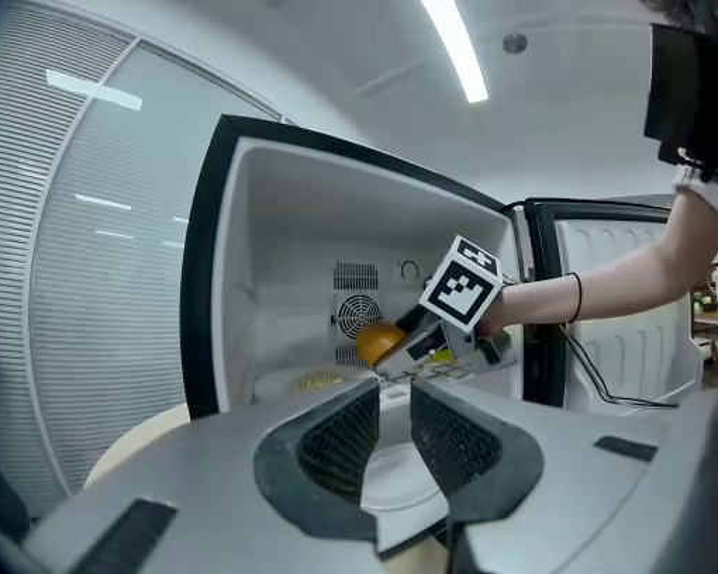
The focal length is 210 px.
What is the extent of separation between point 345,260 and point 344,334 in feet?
0.43

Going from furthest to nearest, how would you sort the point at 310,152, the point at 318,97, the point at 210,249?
the point at 318,97, the point at 310,152, the point at 210,249

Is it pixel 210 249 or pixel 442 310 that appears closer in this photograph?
pixel 210 249

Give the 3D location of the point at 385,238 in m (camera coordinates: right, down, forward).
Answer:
(0.044, -0.085, 0.361)

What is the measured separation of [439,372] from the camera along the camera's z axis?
0.30m

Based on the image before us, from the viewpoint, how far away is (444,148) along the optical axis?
8.296 ft

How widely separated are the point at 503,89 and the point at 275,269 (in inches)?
128.07

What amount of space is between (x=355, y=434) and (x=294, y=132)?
0.22 metres

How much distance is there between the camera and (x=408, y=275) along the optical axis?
1.439 ft

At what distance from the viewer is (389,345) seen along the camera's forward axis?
303 millimetres

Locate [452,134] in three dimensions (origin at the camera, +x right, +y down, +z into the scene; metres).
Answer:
(1.300, -2.226, 2.436)

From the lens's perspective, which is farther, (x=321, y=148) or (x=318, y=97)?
(x=318, y=97)

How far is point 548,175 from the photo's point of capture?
5.565 ft

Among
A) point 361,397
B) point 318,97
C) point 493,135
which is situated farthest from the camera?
point 493,135

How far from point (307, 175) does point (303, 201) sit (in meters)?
0.05

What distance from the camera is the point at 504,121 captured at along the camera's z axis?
1.94 meters

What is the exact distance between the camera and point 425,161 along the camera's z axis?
8.915ft

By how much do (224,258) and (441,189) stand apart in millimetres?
223

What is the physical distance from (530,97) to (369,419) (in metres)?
3.54

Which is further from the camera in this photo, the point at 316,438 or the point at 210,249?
the point at 210,249

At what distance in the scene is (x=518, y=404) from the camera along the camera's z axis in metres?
0.06

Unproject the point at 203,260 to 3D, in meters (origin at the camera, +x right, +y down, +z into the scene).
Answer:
(-0.103, -0.015, 0.127)

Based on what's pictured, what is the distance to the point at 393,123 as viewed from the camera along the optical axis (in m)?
2.46
